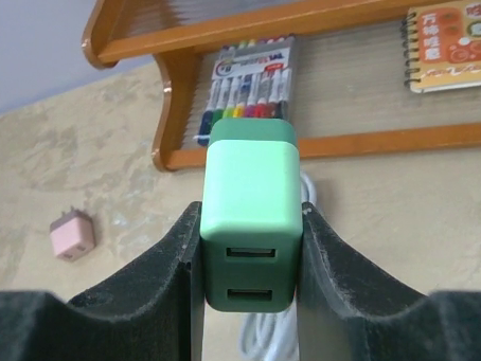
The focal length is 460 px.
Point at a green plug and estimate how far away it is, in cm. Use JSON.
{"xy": [250, 222], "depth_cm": 11.5}
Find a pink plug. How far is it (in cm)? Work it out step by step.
Location: (72, 228)
Endpoints: (53, 248), (91, 222)
Apparent size = √((91 - 53)² + (248 - 222)²) = 46 px
Actual size ≈ 4.9 cm
Depth = focal length · actual size / apparent size = 460 · 4.9 / 46 = 49.0 cm
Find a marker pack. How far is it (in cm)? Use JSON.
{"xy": [253, 72], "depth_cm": 51.4}
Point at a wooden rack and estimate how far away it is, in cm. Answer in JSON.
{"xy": [147, 19], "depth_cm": 42.9}
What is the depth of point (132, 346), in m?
0.053
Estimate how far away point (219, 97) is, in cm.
51.6
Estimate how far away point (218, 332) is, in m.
0.418
